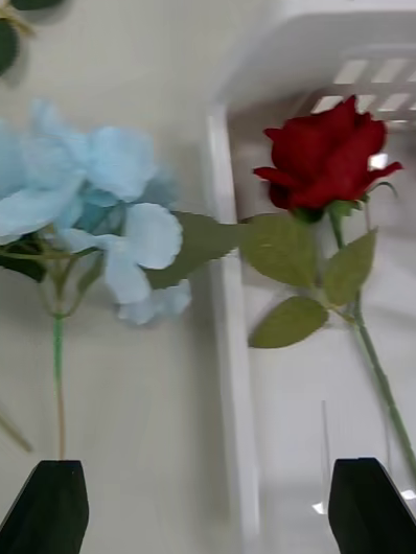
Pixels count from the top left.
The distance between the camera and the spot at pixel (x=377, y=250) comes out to 31.3 centimeters.
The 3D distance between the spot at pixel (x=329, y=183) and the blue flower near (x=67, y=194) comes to 15.9 centimeters.
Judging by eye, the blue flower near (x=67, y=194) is 18.4 centimeters from the camera.
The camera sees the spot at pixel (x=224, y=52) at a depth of 31.0 centimeters.
